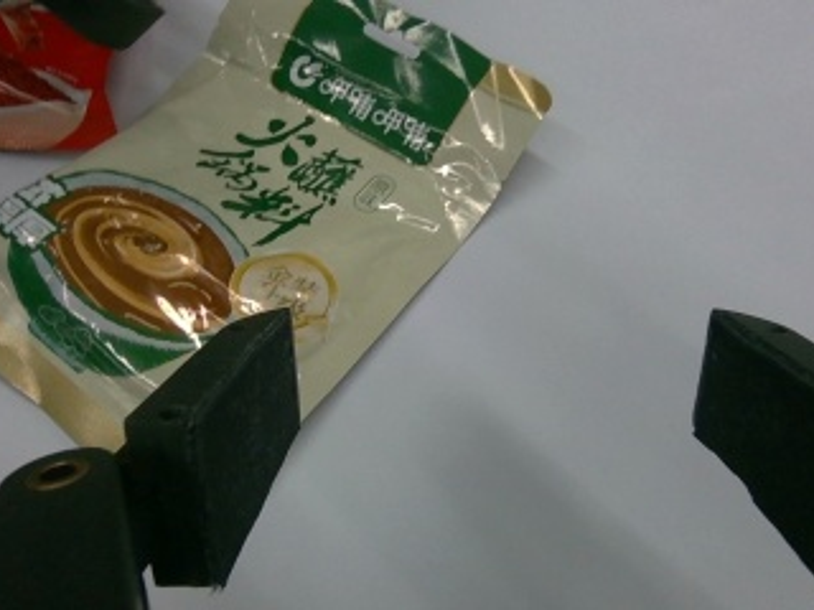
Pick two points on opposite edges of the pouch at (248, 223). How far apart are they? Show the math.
True size ≈ 17.5 cm
Edges: (26, 393), (477, 49)
Size in the image = sqrt((477 - 26)^2 + (393 - 49)^2) = 567 px
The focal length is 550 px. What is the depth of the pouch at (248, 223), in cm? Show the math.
Distance from the camera = focal length * true size / size in the image = 550 * 17.5 / 567 = 17.0 cm
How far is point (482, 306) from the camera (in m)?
0.172
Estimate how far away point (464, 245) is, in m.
0.185
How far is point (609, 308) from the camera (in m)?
0.176
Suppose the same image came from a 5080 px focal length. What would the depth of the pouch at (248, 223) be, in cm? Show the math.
Distance from the camera = focal length * true size / size in the image = 5080 * 17.5 / 567 = 156.8 cm
